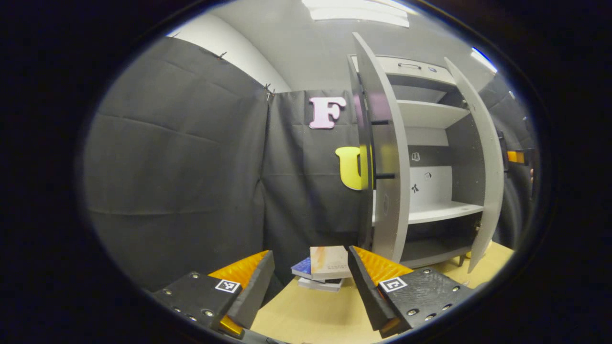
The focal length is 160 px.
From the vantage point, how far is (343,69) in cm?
180.7

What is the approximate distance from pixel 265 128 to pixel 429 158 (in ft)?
3.417

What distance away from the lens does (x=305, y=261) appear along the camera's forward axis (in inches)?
25.58

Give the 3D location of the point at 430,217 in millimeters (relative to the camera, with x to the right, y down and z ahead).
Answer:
(367, 147, 328)

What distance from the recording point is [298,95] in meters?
1.025

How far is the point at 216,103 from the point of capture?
0.637 m

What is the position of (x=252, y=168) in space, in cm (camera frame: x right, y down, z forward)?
(-33.6, -3.7, 90.6)

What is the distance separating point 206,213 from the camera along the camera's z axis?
573mm

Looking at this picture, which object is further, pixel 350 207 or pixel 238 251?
pixel 350 207

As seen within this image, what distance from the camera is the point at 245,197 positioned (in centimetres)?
82.6

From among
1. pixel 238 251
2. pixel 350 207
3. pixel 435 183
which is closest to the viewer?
pixel 435 183

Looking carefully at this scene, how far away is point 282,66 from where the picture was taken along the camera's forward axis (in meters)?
1.829

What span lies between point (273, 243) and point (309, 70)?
263.7 cm

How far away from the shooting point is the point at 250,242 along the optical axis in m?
0.791

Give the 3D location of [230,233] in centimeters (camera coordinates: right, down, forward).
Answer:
(-40.0, 35.6, 67.4)

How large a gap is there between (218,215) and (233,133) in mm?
511

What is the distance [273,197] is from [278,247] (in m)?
0.404

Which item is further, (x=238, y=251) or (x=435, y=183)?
(x=238, y=251)

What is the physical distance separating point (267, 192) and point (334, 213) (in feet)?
1.499

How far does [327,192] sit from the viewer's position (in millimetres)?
910

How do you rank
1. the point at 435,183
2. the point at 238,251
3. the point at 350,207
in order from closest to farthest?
the point at 435,183 → the point at 238,251 → the point at 350,207

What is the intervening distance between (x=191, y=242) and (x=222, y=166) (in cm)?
45.6

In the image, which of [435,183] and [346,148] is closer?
[435,183]
